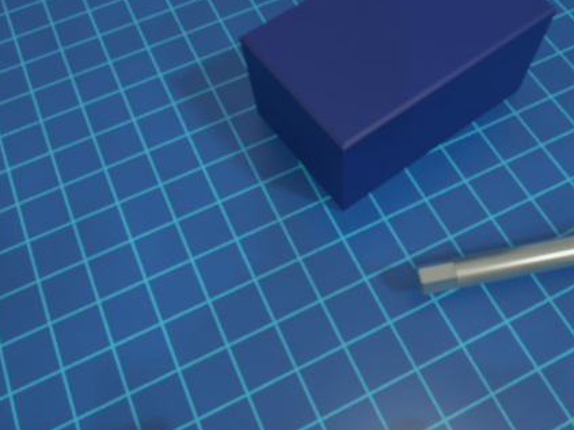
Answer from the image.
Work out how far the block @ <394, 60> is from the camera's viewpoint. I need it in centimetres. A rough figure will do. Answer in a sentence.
Looking through the camera, the block @ <394, 60> is about 14 cm away.
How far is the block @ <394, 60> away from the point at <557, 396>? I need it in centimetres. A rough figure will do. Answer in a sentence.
The segment joining the block @ <394, 60> and the point at <557, 396> has a length of 10 cm.
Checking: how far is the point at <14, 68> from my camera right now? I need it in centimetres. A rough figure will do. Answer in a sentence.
From the look of it, the point at <14, 68> is 20 cm from the camera.
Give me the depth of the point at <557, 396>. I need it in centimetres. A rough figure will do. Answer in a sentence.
The point at <557, 396> appears at a camera distance of 13 cm.
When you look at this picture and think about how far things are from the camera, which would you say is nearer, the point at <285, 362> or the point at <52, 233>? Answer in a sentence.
Between the point at <285, 362> and the point at <52, 233>, the one more in the foreground is the point at <285, 362>.
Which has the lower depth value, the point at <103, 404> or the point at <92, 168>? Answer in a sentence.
Looking at the point at <103, 404> and the point at <92, 168>, the camera sits closer to the point at <103, 404>.
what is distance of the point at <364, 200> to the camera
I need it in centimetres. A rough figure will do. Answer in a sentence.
Seen from the camera, the point at <364, 200> lies at a depth of 16 cm.
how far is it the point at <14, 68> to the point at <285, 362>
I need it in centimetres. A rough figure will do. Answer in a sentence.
The direct distance between the point at <14, 68> and the point at <285, 362> works out to 15 cm.
